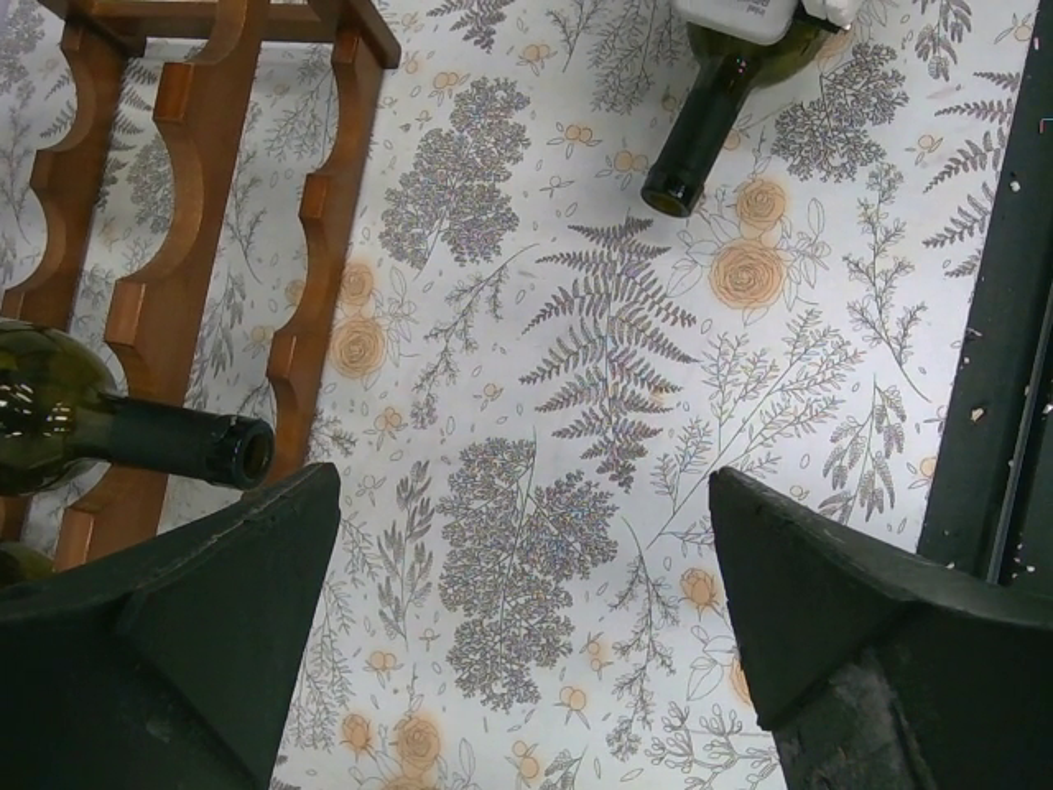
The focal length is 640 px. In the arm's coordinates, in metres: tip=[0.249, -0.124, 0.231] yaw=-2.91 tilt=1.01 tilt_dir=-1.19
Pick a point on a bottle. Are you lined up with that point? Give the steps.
Bottle: pixel (63, 418)
Spot straight below the gripper: (616, 486)
Gap right in the picture: about -0.206 m
Gap up in the picture: about 0.023 m
Picture right, in the arm's axes = (cos(yaw), sin(yaw)) = (cos(-2.91), sin(-2.91)) = (-0.973, -0.230)
Picture up, in the arm's axes = (-sin(yaw), cos(yaw)) = (0.230, -0.973)
Move = gap right * picture right + gap up * picture up = -0.206 * (-0.973, -0.230) + 0.023 * (0.230, -0.973) = (0.206, 0.025) m
Goal = tip + move = (0.249, -0.124) + (0.206, 0.025) = (0.455, -0.099) m
Length of the move = sqrt(0.206^2 + 0.025^2) = 0.208 m
Lined up (within 0.02 m)? 0.208 >= 0.02, so no
